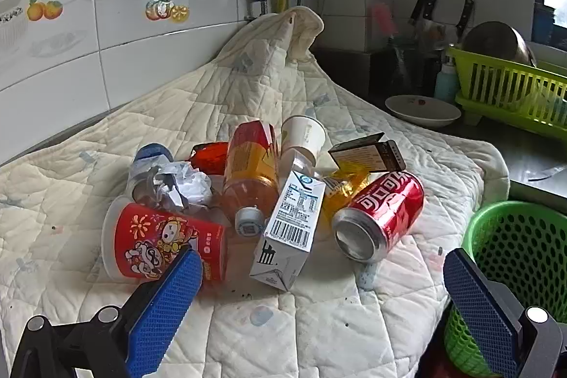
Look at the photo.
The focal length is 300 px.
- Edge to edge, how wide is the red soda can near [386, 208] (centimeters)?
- 6 cm.
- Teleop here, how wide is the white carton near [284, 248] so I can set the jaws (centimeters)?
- 4 cm.
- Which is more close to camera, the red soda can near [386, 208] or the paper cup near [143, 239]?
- The paper cup.
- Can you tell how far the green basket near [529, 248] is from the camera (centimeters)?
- 45 cm.
